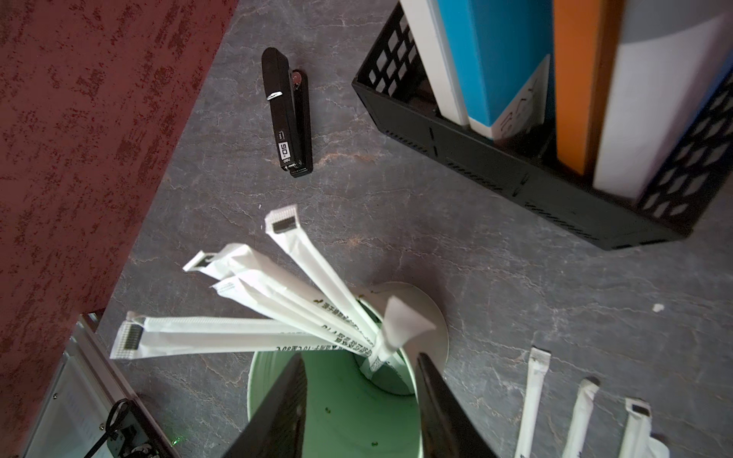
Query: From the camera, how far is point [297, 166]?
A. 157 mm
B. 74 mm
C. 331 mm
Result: C
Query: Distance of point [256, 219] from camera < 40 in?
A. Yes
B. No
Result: A
